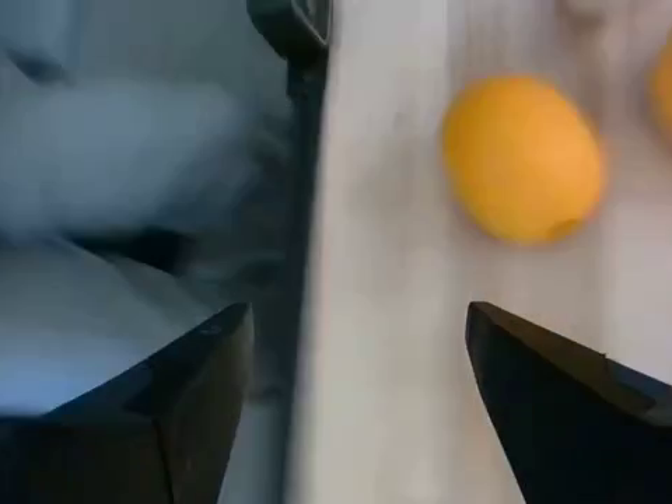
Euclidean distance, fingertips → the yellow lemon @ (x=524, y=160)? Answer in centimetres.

10.4 centimeters

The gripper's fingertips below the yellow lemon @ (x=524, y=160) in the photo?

yes

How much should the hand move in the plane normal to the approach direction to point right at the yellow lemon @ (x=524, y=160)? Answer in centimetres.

6.3 centimeters to the right; 2.7 centimeters up

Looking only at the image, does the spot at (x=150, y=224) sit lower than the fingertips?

no

